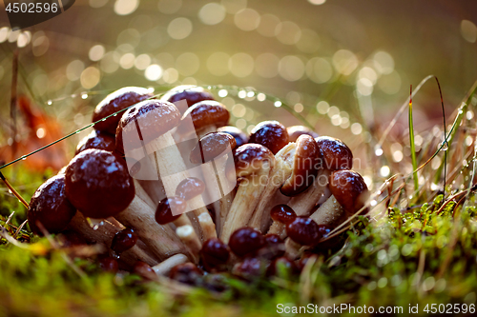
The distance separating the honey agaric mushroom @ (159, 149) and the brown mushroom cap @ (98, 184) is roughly 39 millimeters.
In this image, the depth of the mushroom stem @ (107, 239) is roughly 213 millimeters.
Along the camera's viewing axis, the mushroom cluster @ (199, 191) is 204 millimeters out.
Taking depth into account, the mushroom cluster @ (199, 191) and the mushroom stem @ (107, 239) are 52 millimeters apart.
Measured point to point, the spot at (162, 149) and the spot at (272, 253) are 72 millimeters apart.
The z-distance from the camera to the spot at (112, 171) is 186 millimeters.
